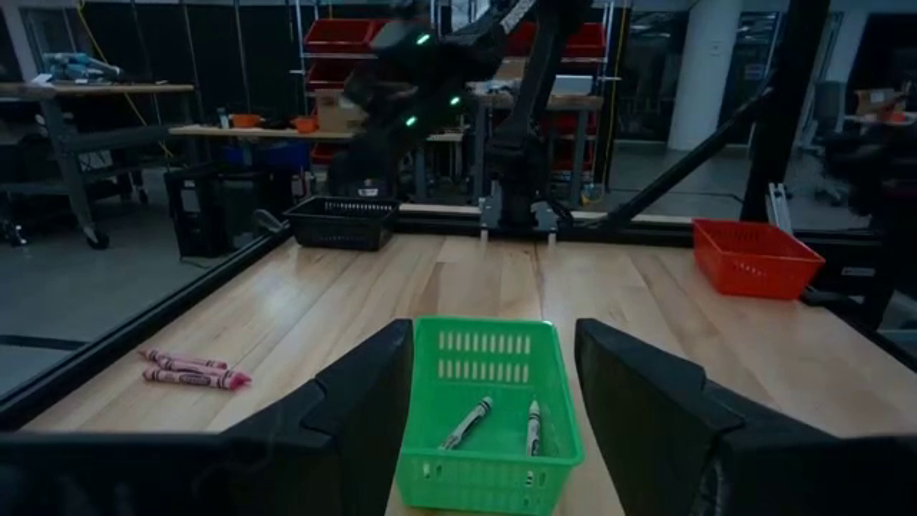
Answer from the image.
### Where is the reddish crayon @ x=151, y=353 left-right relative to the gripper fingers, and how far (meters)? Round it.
Approximately 0.29m left.

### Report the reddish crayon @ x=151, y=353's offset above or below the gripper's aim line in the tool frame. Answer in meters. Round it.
You'd move 0.16m down.

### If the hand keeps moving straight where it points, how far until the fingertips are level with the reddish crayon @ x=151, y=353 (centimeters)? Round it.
About 26cm.

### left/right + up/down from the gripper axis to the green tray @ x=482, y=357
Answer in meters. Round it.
You'd move 0.01m right and 0.15m down.

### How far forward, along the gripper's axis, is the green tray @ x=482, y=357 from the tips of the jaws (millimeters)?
Roughly 231mm.

